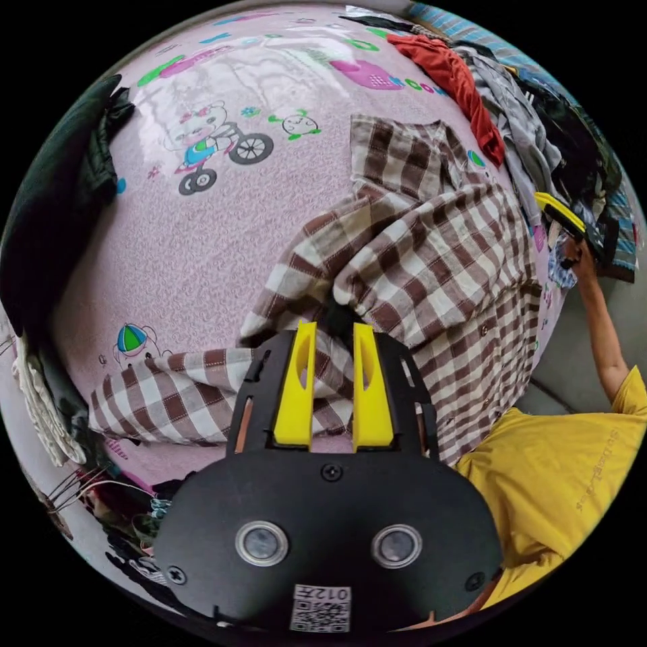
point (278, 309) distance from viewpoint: 19 cm
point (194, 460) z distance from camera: 26 cm
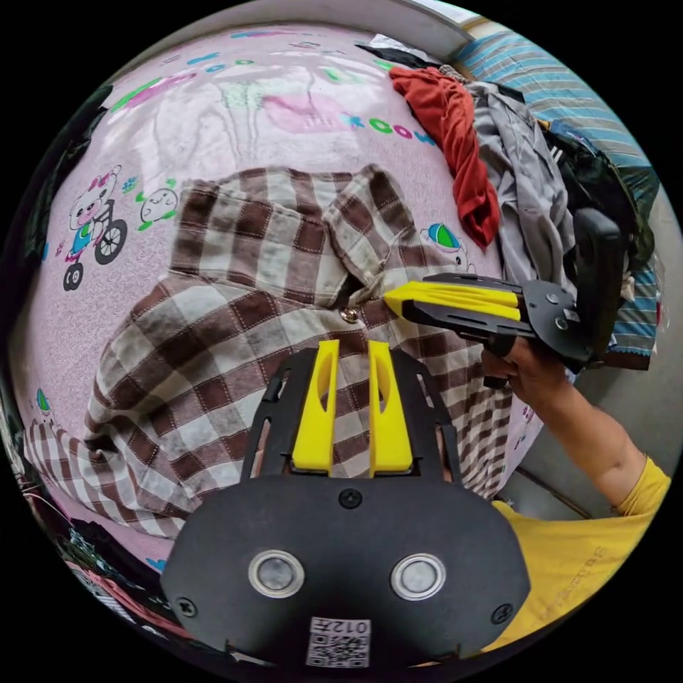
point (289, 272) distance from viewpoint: 16 cm
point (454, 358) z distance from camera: 24 cm
